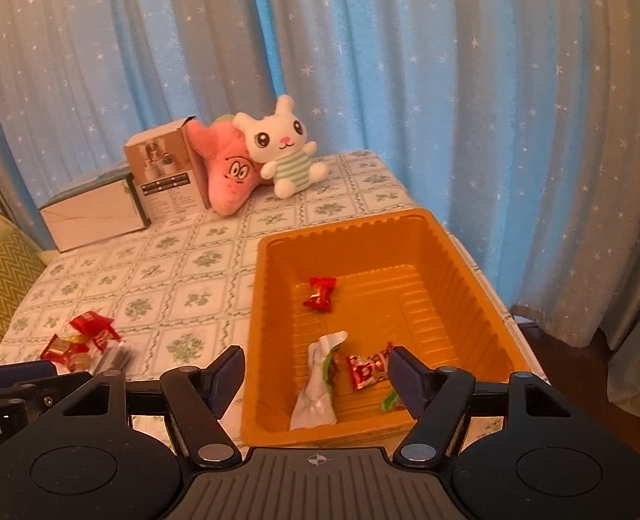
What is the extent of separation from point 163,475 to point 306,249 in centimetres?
38.7

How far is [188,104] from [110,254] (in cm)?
48.5

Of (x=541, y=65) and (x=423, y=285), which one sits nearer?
(x=423, y=285)

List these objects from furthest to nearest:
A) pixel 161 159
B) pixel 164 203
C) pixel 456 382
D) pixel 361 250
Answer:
pixel 164 203 > pixel 161 159 > pixel 361 250 > pixel 456 382

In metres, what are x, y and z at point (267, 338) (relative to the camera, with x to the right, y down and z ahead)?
(-0.048, 0.072, 0.310)

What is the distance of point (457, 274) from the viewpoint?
0.323m

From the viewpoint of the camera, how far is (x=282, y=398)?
282mm

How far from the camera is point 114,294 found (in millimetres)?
499

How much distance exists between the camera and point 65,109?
86.3cm

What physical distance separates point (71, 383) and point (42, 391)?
0.021 meters

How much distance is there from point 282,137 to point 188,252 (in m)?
0.266

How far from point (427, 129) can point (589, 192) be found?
1.774 ft

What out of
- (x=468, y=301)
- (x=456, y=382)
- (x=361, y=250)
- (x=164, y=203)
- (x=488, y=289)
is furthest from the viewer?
(x=164, y=203)

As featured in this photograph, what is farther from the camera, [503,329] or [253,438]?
[503,329]

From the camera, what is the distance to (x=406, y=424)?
0.207 metres

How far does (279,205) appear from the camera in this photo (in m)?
0.640

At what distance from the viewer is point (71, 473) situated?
40mm

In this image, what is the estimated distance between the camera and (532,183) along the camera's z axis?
2.775ft

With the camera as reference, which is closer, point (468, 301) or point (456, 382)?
point (456, 382)

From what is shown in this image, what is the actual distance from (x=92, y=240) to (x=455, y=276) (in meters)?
0.740

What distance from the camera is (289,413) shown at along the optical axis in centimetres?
28.1

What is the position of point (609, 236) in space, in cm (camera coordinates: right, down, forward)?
(88.3, -7.9, 78.2)

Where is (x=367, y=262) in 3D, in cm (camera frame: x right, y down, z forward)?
(6.1, 0.3, 43.9)
